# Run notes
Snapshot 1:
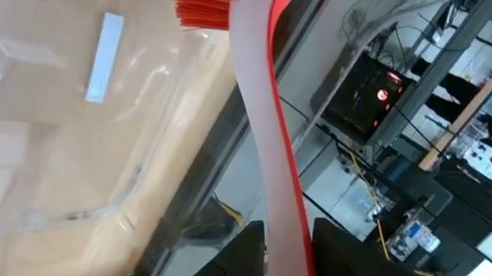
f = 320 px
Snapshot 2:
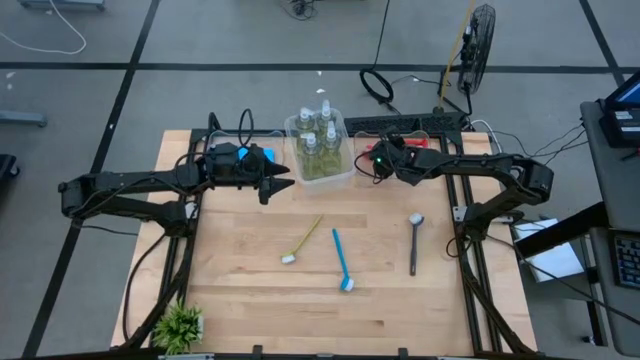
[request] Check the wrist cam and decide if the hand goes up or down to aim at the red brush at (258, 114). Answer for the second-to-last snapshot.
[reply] Up.
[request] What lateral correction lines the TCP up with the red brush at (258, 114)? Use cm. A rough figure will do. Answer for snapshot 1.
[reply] Left: 1 centimetre.
